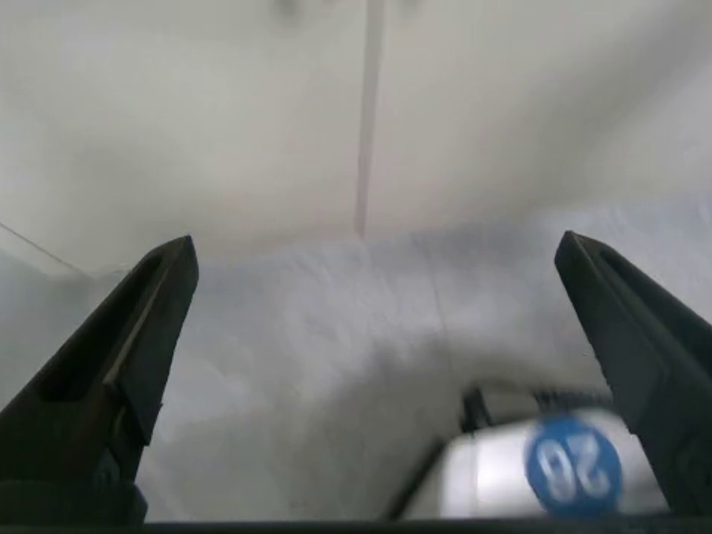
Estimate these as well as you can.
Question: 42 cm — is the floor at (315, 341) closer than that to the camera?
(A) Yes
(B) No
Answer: (B)

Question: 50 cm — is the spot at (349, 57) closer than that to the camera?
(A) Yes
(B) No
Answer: (A)

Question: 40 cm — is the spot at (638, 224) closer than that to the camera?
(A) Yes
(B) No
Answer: (B)

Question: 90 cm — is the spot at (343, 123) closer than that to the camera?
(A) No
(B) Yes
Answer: (B)

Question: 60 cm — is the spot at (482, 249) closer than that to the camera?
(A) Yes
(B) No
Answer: (B)

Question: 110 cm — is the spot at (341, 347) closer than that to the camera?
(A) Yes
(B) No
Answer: (A)

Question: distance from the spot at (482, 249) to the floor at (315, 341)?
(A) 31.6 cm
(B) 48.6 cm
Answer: (A)

